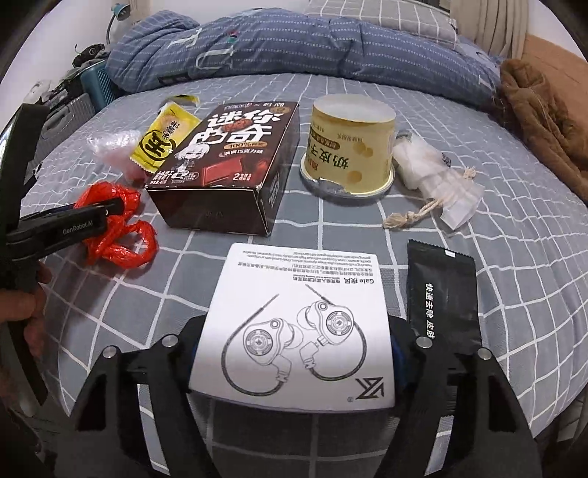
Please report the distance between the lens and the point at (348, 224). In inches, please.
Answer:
6.4 inches
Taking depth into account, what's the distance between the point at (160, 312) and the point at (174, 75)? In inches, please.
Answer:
35.0 inches
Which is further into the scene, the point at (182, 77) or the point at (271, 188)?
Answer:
the point at (182, 77)
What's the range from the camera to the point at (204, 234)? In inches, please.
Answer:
6.2 inches
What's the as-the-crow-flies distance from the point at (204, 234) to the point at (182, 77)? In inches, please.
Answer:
32.3 inches
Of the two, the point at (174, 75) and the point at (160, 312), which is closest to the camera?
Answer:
the point at (160, 312)
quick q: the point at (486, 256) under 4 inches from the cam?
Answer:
no
